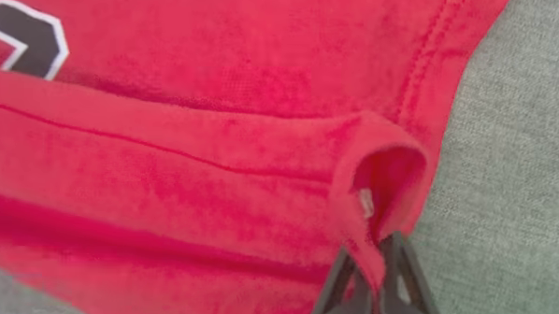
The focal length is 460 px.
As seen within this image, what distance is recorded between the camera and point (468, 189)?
140 mm

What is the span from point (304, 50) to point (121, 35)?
71mm

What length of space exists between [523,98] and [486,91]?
13 mm

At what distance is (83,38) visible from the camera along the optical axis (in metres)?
0.186

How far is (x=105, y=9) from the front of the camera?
0.615 ft

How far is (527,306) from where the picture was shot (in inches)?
4.96

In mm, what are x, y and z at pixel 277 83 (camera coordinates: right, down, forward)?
(0, -24, 153)

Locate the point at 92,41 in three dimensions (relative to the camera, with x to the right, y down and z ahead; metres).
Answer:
(-0.067, -0.042, 0.185)

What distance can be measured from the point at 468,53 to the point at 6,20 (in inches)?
6.86

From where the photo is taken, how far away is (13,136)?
0.149 meters

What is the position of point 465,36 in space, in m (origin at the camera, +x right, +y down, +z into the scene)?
(0.061, -0.040, 0.145)

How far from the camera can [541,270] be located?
0.128 meters

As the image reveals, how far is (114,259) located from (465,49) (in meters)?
0.128

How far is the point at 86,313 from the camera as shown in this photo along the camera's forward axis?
0.514 feet

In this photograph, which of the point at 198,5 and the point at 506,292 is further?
the point at 198,5

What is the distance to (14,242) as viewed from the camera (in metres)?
0.158

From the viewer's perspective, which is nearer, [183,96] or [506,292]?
[506,292]

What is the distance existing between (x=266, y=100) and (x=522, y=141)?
0.278 ft

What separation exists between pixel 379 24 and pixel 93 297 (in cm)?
12.2

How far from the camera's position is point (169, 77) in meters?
0.166

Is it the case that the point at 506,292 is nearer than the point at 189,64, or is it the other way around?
the point at 506,292
